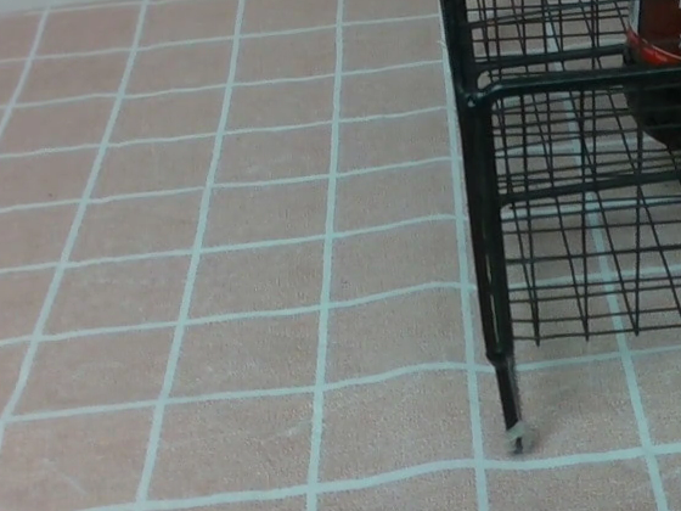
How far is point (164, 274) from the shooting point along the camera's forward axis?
410 millimetres

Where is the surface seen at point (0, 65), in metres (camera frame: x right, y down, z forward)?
(-0.160, -0.090, 0.563)

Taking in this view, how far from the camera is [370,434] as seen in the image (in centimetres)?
32.9

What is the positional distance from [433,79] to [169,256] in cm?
15.5

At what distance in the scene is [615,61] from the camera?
0.480 m

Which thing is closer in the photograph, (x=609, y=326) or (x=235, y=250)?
(x=609, y=326)

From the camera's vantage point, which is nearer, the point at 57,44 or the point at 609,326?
the point at 609,326

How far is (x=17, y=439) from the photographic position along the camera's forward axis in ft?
1.152

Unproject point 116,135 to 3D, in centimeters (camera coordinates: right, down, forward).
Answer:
(-9.5, -5.1, 49.5)

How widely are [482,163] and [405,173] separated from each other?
0.169 metres

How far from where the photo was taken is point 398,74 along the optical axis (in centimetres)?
50.6

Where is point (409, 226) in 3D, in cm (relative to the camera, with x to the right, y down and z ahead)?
(2.6, -1.1, 41.2)

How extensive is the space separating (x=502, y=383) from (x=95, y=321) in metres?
0.153

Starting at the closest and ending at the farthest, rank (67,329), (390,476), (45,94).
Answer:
(390,476) → (67,329) → (45,94)

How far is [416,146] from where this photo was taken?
45.7cm

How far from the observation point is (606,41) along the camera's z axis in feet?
1.623

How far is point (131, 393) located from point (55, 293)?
67mm

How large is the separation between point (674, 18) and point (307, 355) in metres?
0.156

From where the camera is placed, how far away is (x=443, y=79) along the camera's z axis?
500mm

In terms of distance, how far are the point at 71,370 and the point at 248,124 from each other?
0.510 ft

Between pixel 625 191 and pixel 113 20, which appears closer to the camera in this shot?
pixel 625 191

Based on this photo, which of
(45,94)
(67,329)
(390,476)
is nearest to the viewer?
(390,476)

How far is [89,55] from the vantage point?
0.561 metres
